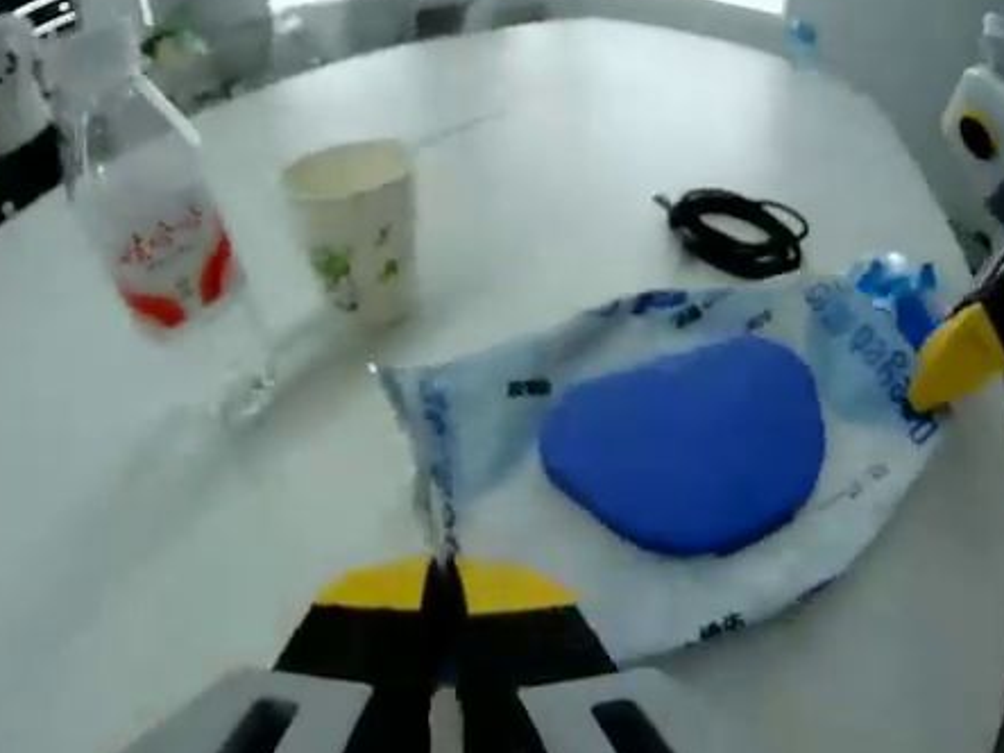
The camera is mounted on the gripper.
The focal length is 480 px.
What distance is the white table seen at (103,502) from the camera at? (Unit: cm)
17.4
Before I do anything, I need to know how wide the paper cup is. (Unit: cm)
5.0
